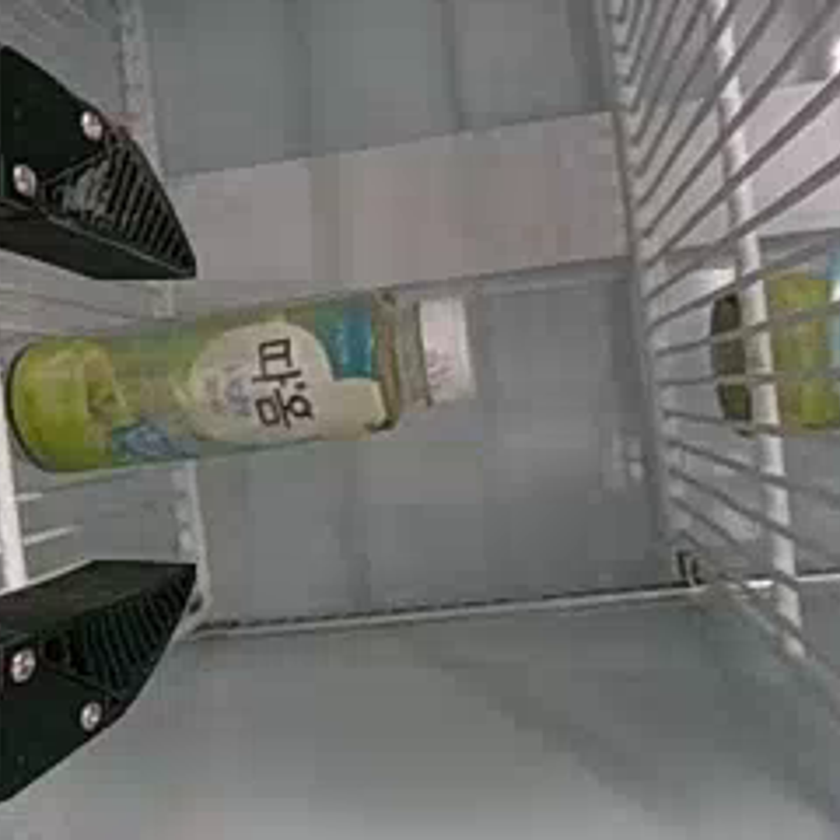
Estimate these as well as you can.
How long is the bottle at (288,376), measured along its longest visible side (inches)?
Approximately 6.9 in
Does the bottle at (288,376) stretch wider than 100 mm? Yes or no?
No
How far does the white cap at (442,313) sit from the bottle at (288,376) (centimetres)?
Approximately 6.1 cm
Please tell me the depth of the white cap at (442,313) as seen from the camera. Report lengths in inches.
Approximately 11.2 in
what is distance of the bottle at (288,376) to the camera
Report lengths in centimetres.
Approximately 27.9 cm
